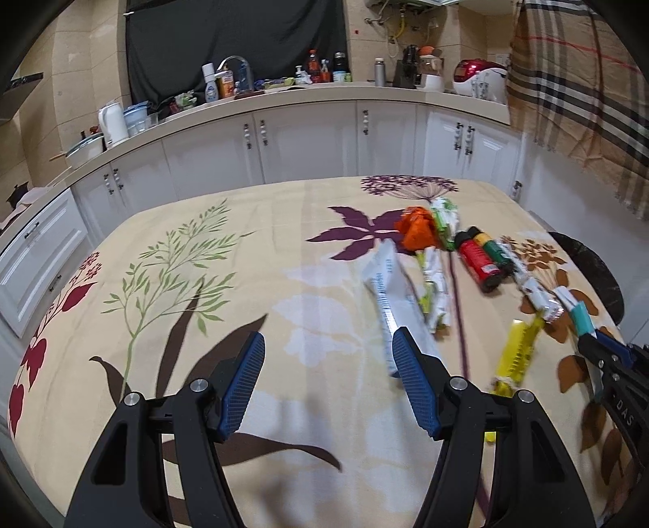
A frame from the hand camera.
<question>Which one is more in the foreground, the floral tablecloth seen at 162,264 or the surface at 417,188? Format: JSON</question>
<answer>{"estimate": "floral tablecloth seen at 162,264"}</answer>
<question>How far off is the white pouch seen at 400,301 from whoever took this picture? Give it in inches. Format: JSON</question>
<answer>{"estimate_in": 6.4}</answer>
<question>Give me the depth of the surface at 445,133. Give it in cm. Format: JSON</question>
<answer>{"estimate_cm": 85.1}</answer>
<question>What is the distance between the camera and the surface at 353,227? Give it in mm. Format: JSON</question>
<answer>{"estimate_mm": 282}</answer>
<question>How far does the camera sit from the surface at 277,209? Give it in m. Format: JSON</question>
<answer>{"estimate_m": 0.330}</answer>
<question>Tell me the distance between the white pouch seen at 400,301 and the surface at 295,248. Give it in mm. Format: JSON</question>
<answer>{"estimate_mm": 132}</answer>
